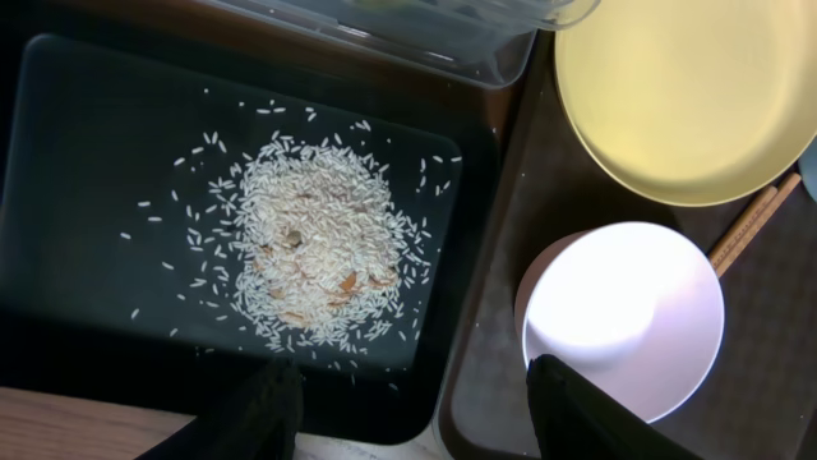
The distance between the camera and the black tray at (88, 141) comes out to 229 millimetres.
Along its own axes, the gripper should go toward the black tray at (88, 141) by 180 millimetres left and 16 millimetres up.
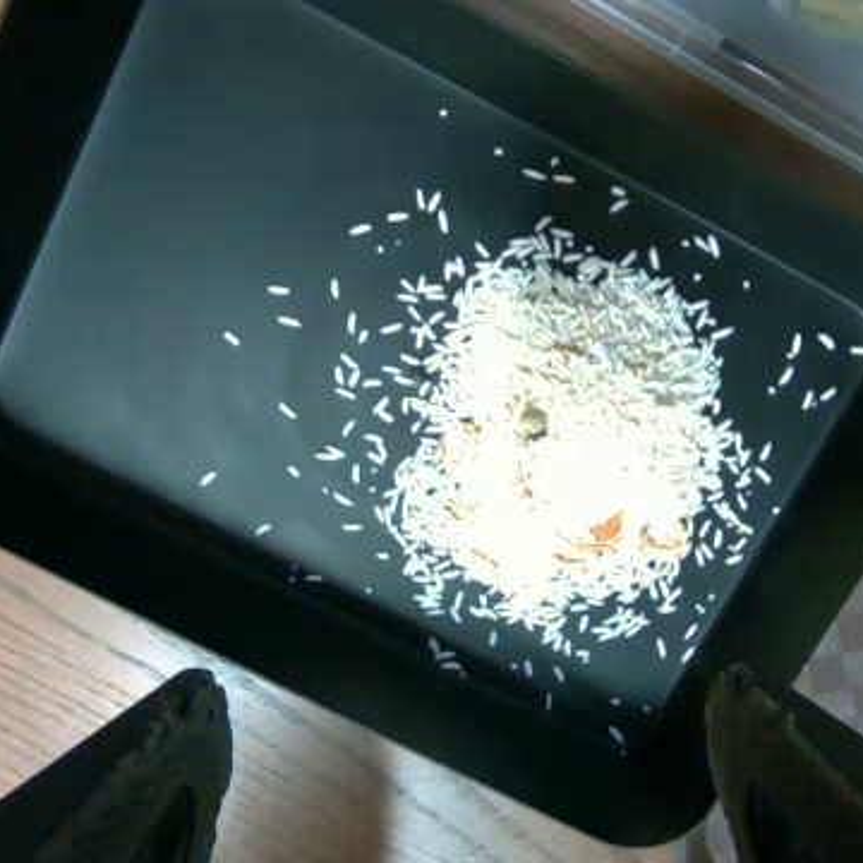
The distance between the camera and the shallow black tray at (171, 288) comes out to 244 millimetres.
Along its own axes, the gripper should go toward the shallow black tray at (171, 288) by 91 millimetres left and 5 millimetres up.
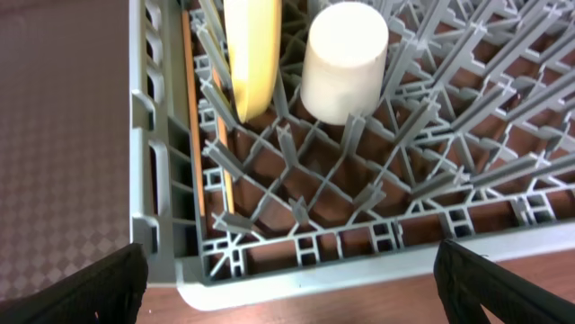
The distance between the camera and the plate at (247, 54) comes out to 173 millimetres.
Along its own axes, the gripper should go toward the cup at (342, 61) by 40 millimetres right and 49 millimetres up.
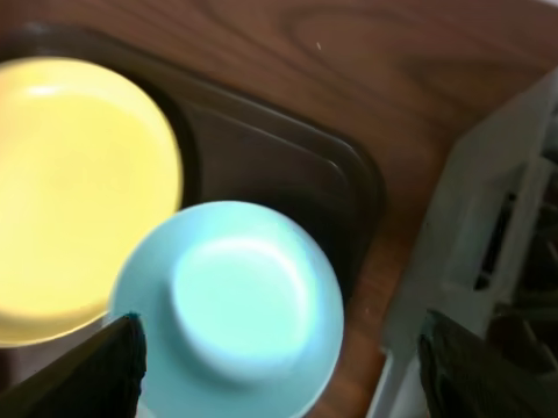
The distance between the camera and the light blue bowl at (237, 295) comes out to 224 millimetres.
